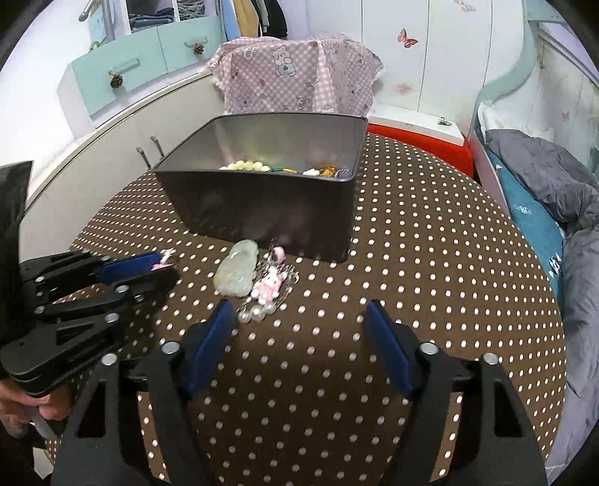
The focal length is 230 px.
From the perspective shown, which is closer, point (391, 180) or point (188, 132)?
point (391, 180)

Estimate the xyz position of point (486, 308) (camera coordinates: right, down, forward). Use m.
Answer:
(0.132, 0.046, 0.118)

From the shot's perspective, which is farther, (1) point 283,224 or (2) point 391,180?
(2) point 391,180

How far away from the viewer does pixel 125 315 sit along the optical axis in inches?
3.89

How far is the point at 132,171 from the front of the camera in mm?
594

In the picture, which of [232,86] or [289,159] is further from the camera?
[232,86]

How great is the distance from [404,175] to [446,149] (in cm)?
111.8

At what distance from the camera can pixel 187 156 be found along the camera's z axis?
0.17m

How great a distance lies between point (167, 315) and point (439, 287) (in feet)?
0.62

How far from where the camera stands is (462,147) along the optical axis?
938mm

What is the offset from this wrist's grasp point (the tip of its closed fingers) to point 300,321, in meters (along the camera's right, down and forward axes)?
(0.000, 0.010, 0.004)

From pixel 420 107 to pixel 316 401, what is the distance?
1.60m

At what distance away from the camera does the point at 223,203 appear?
5.67 inches

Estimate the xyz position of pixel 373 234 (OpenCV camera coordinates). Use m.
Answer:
(0.057, -0.007, 0.169)

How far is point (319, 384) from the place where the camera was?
0.11 metres

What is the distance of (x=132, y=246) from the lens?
0.613 ft

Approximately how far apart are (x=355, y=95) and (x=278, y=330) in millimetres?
1172

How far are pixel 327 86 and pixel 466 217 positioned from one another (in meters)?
0.72

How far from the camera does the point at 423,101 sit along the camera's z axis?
1.10m

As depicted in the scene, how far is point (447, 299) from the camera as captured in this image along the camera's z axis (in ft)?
0.42

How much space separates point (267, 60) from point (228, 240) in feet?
2.86

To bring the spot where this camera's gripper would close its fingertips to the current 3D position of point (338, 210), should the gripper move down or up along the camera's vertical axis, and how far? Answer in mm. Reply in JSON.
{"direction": "up", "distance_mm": 54}

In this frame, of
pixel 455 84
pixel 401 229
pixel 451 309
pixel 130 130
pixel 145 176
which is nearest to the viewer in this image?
pixel 451 309

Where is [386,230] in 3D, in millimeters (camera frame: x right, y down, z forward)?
(69, -11, 171)

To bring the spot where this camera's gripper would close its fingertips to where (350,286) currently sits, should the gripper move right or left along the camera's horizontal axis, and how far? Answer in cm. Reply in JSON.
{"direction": "right", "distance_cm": 3.2}

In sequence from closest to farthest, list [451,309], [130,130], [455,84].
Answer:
[451,309], [130,130], [455,84]

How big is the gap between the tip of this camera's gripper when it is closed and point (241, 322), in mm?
38
